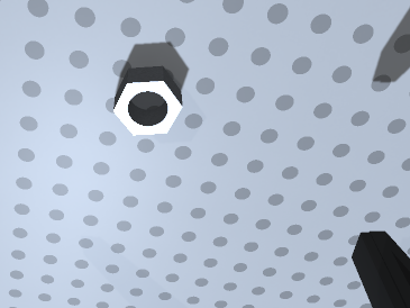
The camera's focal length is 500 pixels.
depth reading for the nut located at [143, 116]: 140 millimetres
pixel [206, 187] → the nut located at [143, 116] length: 36 millimetres
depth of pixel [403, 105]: 149 millimetres
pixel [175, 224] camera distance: 171 millimetres
